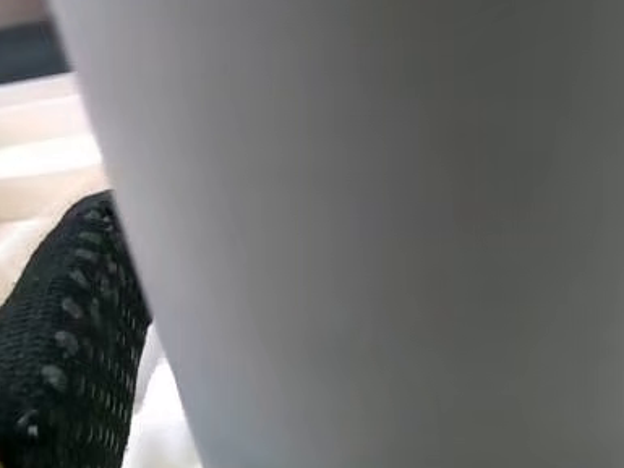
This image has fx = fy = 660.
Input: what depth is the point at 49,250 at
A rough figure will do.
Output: 3 in
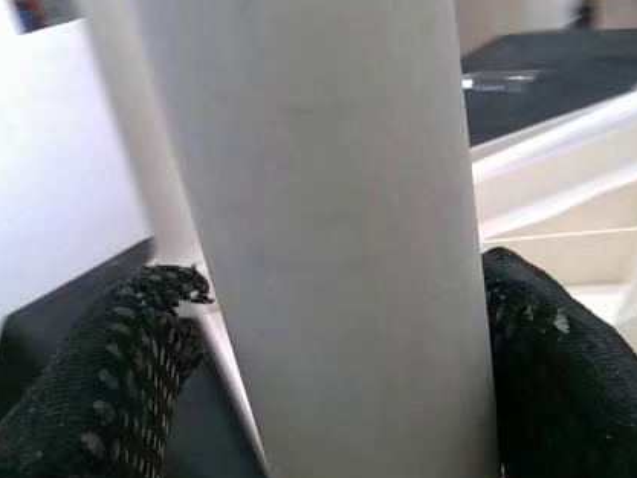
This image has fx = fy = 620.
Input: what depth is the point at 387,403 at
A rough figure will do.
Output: 3 in
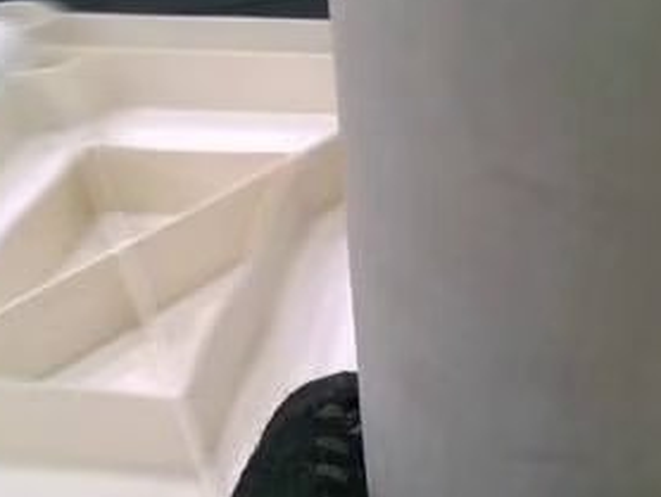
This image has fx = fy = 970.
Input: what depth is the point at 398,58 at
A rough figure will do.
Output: 2 in
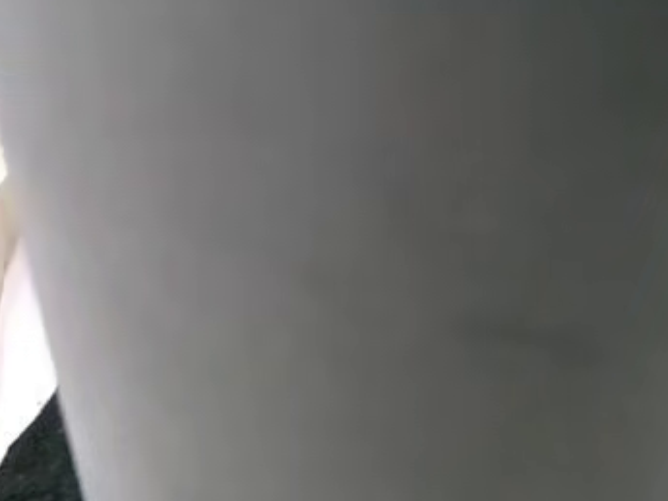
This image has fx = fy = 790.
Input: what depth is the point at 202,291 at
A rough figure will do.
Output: 2 in
